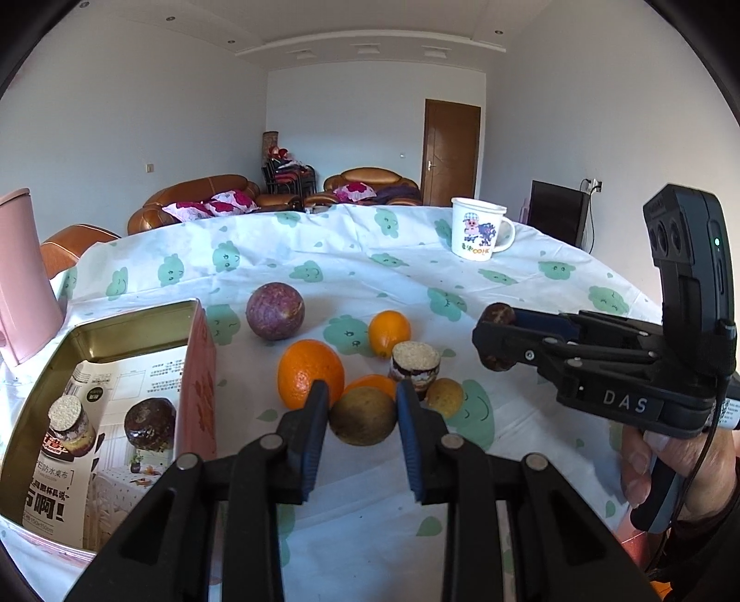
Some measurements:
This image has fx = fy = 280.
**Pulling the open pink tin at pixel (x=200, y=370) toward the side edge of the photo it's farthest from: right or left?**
right

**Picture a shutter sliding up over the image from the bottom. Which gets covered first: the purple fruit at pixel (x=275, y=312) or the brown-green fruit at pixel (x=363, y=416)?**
the brown-green fruit

